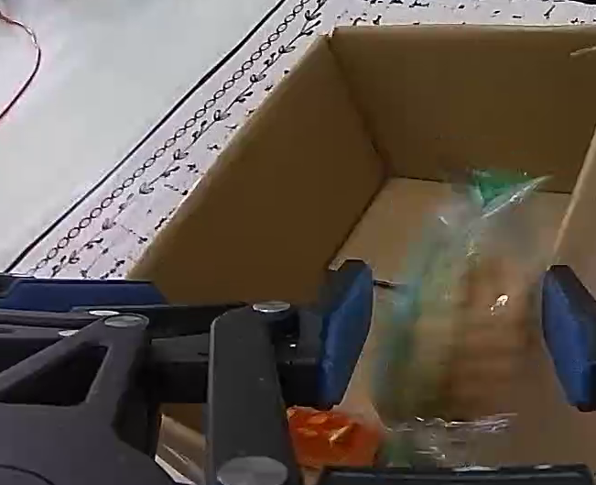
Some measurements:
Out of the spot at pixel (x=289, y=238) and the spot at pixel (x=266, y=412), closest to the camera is the spot at pixel (x=266, y=412).
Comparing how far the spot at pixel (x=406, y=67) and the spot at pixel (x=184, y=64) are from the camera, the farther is the spot at pixel (x=184, y=64).
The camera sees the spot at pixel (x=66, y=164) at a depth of 57.0cm.
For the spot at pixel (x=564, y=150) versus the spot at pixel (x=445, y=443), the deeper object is the spot at pixel (x=564, y=150).
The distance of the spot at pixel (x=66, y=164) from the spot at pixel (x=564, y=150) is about 42.9cm.
